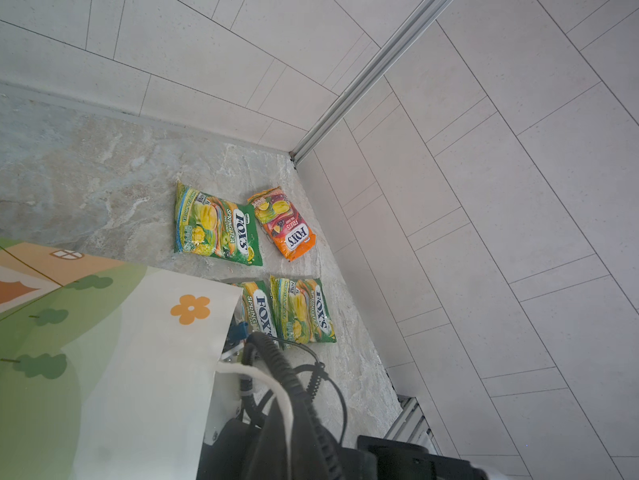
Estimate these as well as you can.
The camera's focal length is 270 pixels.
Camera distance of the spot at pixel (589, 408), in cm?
I'd estimate 52 cm.

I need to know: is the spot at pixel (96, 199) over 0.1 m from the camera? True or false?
true

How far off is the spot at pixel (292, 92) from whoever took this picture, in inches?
The camera is 25 in from the spot at pixel (292, 92).

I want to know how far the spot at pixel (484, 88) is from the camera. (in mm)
About 569 mm from the camera.

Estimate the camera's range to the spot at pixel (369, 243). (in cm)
73 cm or so.

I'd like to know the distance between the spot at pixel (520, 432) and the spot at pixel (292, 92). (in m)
The distance is about 0.83 m.

